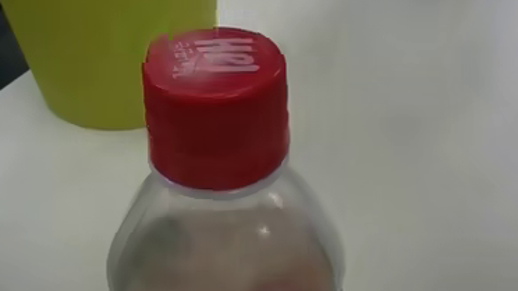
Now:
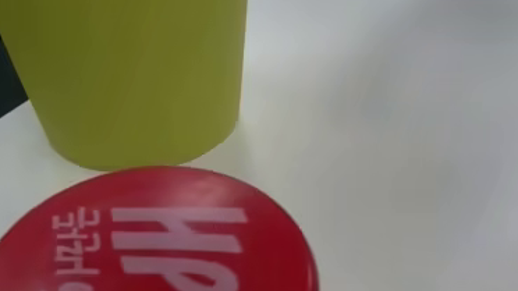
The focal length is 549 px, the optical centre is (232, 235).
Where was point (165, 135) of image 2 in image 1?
hidden
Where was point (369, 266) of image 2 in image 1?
[332, 190]
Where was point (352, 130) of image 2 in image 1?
[314, 84]
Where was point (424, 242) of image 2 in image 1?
[376, 170]
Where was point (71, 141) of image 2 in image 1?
[70, 102]
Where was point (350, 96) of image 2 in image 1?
[310, 56]
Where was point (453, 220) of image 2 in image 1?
[400, 152]
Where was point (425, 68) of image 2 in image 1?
[374, 30]
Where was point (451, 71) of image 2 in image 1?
[397, 32]
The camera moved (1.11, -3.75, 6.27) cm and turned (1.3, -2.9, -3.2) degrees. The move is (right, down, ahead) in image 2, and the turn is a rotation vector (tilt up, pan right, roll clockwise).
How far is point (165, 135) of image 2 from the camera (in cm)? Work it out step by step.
Same point in image 1: hidden, so can't triangulate
Depth by eye ≈ 37.9 cm
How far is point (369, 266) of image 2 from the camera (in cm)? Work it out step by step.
Same point in image 1: (332, 190)
Lens distortion: small
Corrected for the turn = (332, 190) rotated by (-1.3, 2.9, 3.2) degrees = (363, 209)
Disparity in y = 209 − 266 = -57 px
Pixels from centre = 209 − 235 = -26 px
Depth = (focal length × move down − pixels from centre × move ahead) ÷ disparity = (549 × (-3.75) − (-26) × 6.27) ÷ (-57) = (-2058.75 − (-163.02)) ÷ (-57) = -1895.73 ÷ (-57) = 33.3 cm
